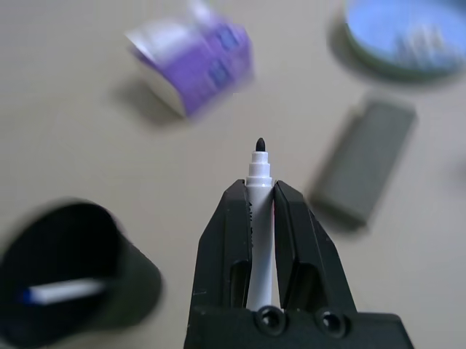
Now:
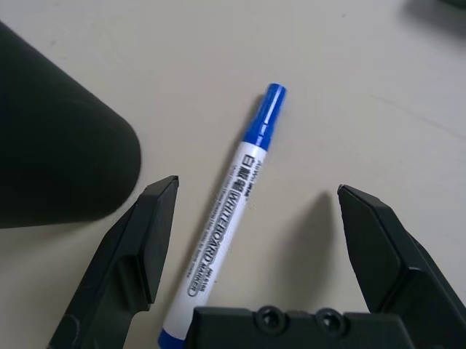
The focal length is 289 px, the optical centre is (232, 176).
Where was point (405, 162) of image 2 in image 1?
hidden
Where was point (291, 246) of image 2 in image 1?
out of view
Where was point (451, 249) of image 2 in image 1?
out of view
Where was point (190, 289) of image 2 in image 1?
out of view
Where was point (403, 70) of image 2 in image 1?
hidden
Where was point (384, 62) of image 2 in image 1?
hidden
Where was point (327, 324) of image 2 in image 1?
on the gripper
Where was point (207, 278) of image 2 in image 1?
out of view
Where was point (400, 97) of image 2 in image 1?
hidden
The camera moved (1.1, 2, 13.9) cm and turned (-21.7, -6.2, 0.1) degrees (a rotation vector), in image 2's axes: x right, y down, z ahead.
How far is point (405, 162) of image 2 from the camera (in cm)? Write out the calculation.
In image 1: hidden, so can't triangulate
Estimated depth ≈ 13.2 cm
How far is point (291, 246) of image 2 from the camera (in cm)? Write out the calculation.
In image 1: out of view, so can't triangulate
Estimated depth ≈ 13.5 cm
